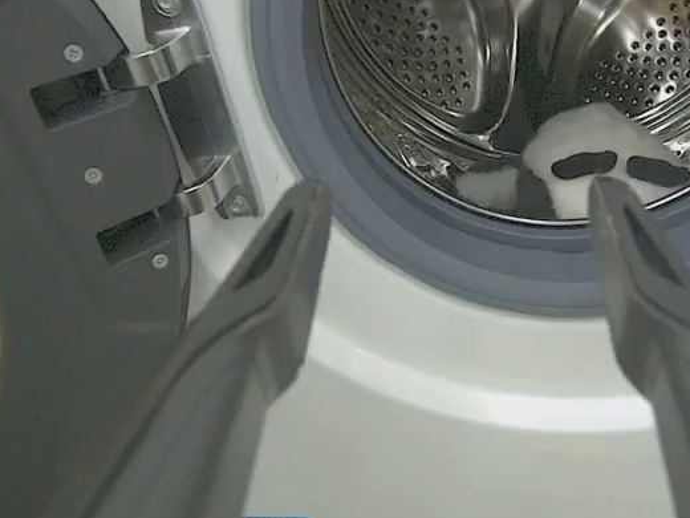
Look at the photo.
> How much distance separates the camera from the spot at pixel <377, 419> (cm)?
46.6 centimetres
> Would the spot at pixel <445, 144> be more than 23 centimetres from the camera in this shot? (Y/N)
Y
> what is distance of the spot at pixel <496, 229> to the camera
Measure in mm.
463 millimetres
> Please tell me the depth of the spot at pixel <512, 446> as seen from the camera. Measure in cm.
45.3 centimetres
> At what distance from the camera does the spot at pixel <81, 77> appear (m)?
0.325 metres
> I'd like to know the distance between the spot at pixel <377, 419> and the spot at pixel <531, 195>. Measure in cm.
19.8 centimetres
